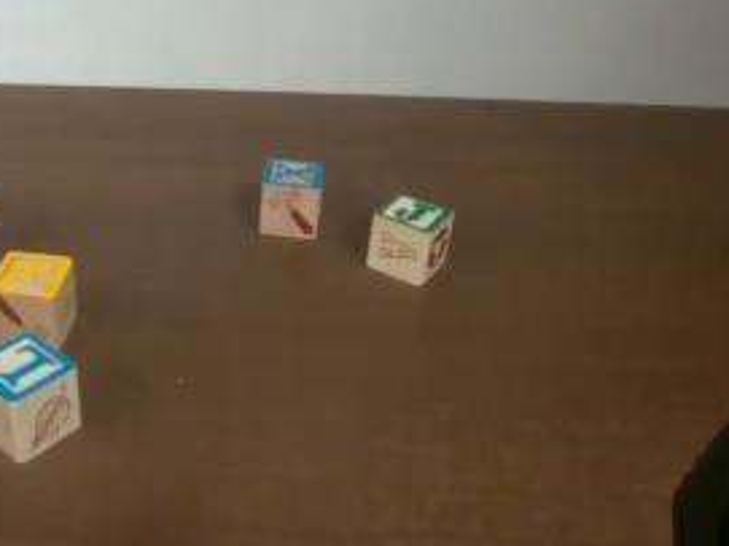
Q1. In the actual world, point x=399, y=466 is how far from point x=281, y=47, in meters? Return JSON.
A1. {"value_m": 0.371}

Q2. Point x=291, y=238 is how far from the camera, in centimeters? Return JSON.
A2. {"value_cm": 47.6}

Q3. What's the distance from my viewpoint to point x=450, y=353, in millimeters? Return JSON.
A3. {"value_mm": 414}

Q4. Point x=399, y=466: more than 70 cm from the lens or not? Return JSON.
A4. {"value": false}

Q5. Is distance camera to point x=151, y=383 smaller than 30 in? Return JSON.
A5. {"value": true}

